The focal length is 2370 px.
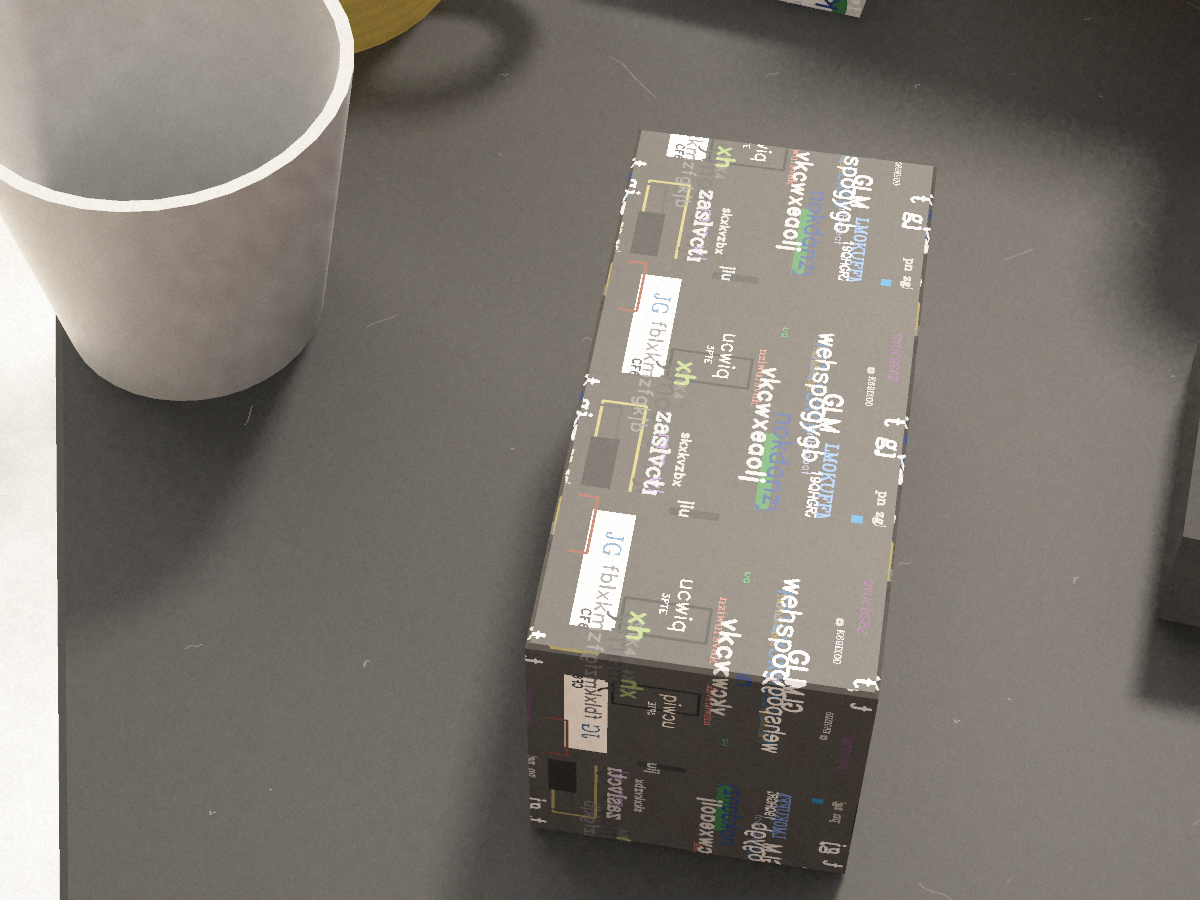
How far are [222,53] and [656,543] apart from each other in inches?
7.02

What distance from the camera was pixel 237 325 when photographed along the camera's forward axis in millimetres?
514

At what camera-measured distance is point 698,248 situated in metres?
0.47

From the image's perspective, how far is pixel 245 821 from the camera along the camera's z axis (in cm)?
47.2

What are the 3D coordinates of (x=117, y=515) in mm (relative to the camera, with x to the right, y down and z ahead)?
(-105, 14, 517)

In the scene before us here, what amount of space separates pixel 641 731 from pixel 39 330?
1354mm

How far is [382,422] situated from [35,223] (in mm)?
92

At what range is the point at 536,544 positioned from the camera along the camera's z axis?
0.51 m

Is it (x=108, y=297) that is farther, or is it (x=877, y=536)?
(x=108, y=297)

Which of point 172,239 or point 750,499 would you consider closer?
point 750,499

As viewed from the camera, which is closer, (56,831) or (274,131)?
(274,131)

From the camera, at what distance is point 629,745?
1.441 ft

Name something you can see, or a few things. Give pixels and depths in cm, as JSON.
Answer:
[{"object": "box", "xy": [731, 505], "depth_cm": 43.7}]

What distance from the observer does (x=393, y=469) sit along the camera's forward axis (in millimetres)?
525

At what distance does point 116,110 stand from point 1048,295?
8.68 inches

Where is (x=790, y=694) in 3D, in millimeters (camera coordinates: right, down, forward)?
(33, 43, 416)

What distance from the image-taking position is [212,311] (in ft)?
1.66

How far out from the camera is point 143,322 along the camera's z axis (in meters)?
0.51
